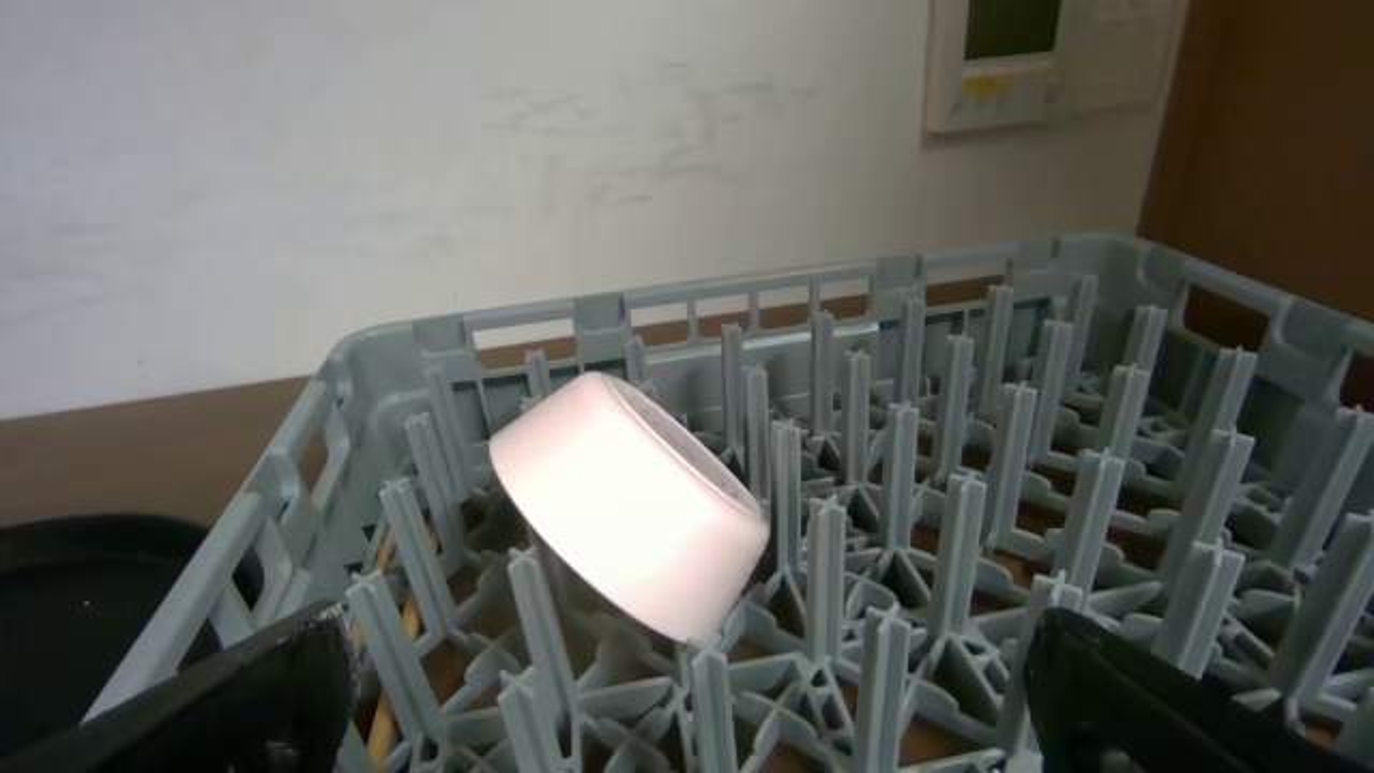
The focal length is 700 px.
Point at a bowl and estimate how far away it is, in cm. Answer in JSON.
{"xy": [634, 505], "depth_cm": 24.0}
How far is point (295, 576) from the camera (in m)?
0.289
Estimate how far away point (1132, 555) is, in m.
0.331
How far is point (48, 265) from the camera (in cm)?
54.0
